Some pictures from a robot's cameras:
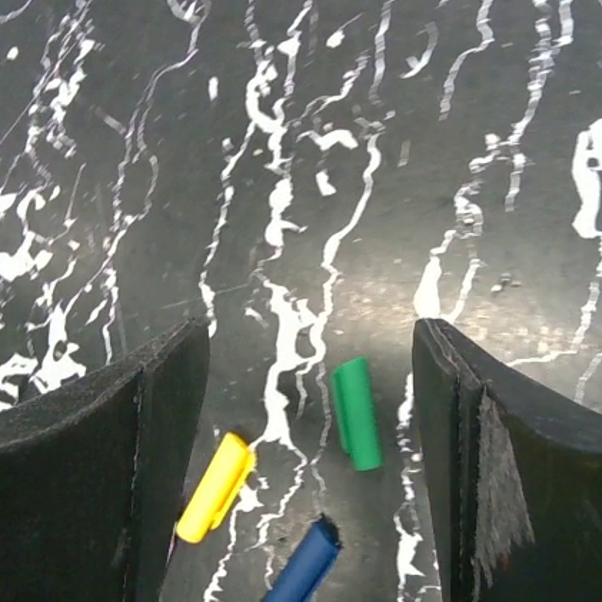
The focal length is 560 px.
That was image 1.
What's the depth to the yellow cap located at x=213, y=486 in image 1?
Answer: 215mm.
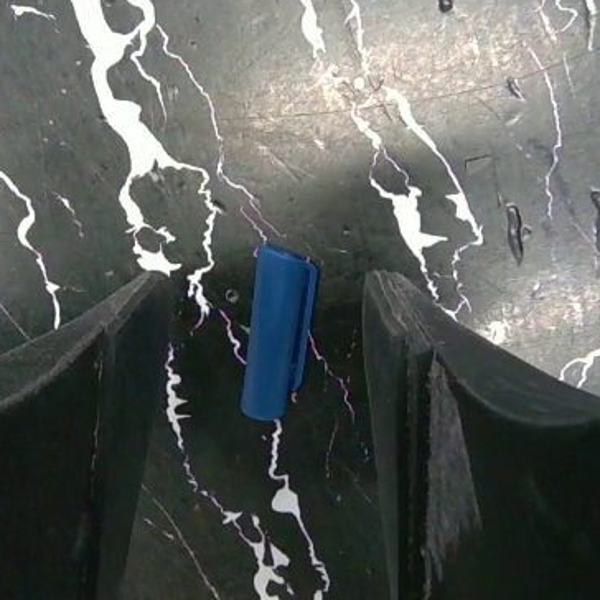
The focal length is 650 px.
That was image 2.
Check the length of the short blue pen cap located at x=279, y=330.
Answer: 41mm.
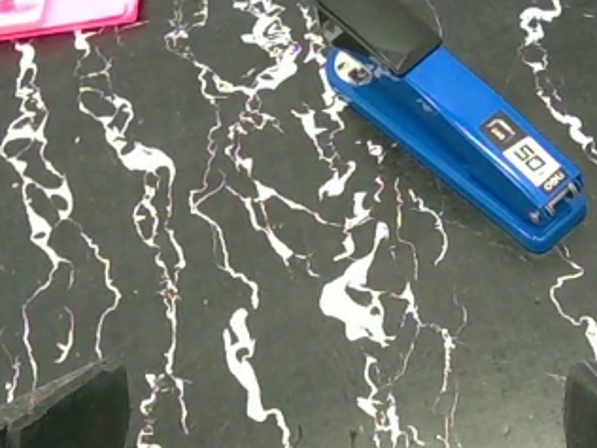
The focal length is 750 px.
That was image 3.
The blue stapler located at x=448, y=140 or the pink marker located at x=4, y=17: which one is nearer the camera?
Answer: The blue stapler.
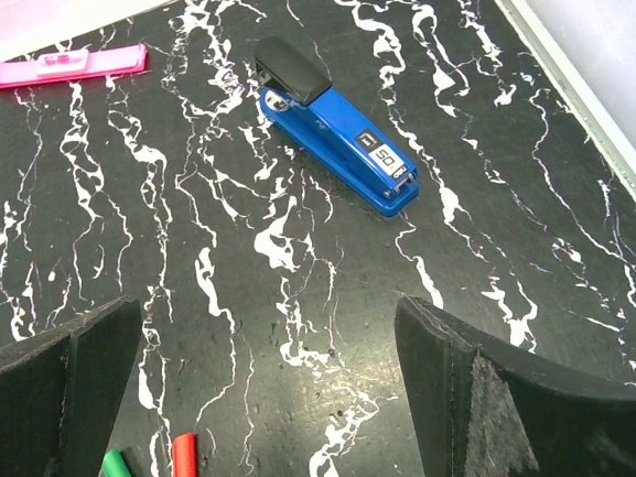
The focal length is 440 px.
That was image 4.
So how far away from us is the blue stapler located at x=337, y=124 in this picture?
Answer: 285mm.
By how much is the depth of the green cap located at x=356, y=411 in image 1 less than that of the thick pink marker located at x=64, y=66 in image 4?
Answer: 184mm.
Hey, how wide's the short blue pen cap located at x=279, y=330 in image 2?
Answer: 15mm.
